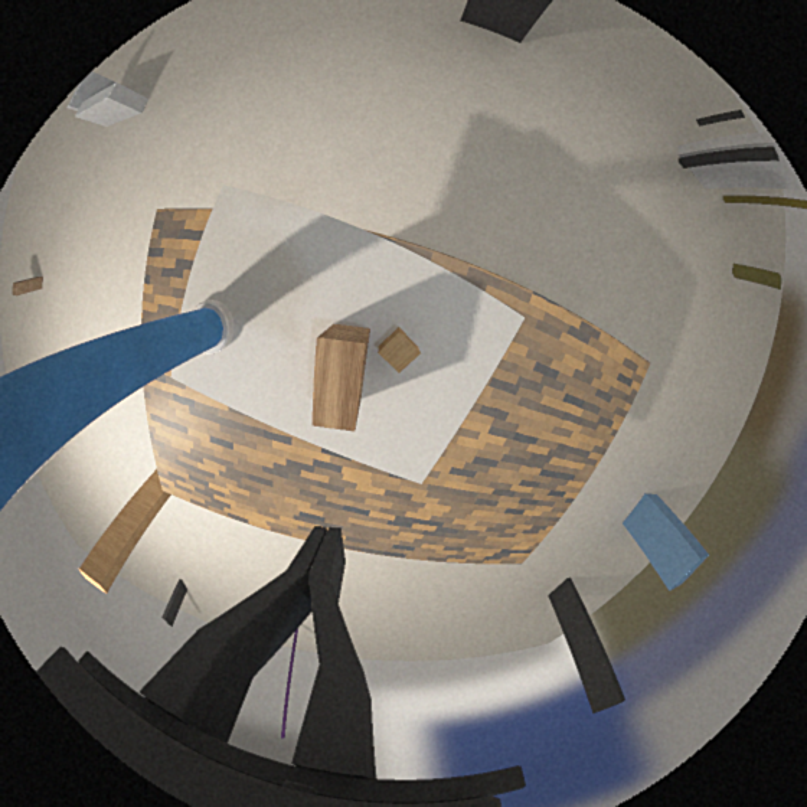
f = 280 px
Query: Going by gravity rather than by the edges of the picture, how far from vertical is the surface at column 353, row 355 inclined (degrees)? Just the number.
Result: 90
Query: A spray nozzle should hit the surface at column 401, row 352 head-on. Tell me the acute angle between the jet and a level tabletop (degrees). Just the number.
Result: 90
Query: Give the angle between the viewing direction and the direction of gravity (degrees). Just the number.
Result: 25
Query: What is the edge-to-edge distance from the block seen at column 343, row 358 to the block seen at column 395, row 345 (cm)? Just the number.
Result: 1.6
